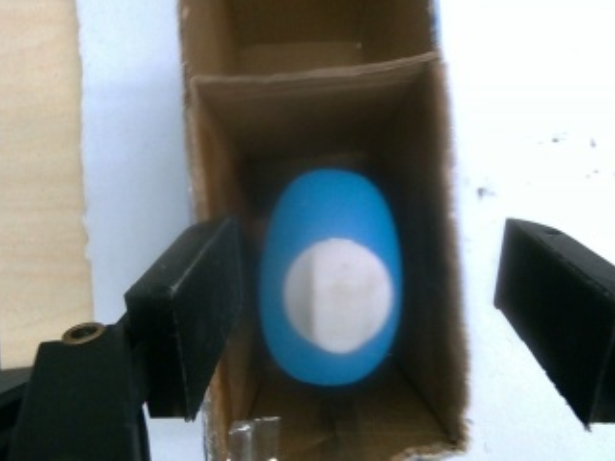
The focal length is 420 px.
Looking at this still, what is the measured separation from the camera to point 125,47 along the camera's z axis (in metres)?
0.336

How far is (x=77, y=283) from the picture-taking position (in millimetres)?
336

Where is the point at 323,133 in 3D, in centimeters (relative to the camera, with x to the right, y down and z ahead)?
(1.0, -5.7, 24.5)

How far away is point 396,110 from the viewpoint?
8.46 inches

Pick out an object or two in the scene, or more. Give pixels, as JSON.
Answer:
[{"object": "blue bottle", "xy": [335, 279]}]

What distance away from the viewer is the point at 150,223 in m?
0.327

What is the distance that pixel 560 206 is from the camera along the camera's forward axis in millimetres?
320

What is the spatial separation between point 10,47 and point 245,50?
197 mm

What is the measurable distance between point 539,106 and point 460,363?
258 millimetres

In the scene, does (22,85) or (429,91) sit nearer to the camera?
(429,91)

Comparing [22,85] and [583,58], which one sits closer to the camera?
[583,58]

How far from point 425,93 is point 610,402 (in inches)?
5.19

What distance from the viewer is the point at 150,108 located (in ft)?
1.090

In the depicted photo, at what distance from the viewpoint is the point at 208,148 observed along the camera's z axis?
0.174 metres

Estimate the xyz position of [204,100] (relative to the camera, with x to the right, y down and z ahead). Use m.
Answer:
(-0.041, -0.052, 0.170)

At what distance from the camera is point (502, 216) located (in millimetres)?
319

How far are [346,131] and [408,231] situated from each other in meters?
0.077

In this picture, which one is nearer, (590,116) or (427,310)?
(427,310)
